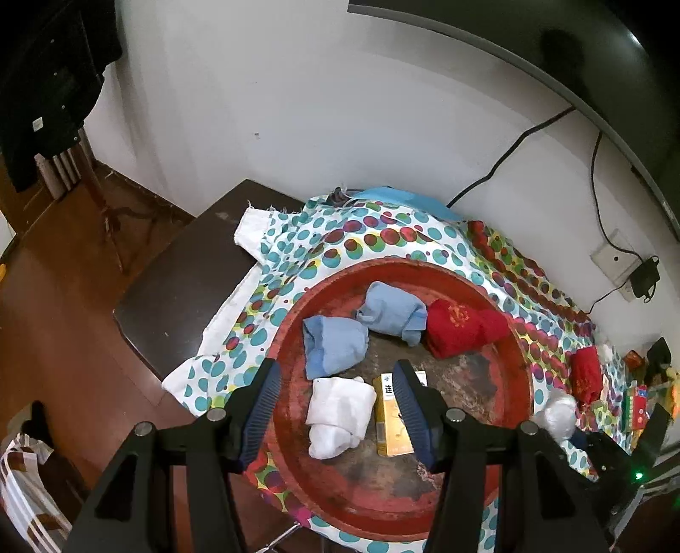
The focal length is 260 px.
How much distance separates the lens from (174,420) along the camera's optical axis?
71.3cm

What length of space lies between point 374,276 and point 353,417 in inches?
6.89

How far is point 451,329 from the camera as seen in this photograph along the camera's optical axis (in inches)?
10.72

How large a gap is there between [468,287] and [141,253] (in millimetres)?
1331

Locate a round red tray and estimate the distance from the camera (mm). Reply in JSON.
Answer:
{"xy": [293, 459], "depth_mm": 218}

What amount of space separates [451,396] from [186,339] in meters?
0.43

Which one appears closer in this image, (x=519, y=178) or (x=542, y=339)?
(x=519, y=178)

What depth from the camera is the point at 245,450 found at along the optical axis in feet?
0.22

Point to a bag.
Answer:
(21,488)

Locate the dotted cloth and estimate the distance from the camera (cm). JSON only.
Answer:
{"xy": [340, 238], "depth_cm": 36.3}

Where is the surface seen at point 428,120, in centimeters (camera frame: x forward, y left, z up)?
(32.9, -14.8, 27.5)

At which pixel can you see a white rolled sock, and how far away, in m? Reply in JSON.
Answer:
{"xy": [337, 415], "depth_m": 0.210}

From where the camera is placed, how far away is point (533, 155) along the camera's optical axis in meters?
0.27

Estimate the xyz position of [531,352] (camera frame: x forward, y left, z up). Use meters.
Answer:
(0.323, -0.315, -0.094)

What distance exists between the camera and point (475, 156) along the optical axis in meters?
0.33

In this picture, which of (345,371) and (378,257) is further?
(378,257)

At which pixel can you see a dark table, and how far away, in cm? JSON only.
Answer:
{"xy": [178, 277], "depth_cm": 46.8}

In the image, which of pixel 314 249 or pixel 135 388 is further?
pixel 135 388

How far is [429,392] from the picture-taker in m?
0.09

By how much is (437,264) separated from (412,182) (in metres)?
0.18

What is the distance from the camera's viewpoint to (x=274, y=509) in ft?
2.09

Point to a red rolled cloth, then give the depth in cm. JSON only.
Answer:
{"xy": [460, 325], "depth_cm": 27.0}

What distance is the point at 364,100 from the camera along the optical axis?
0.35 meters
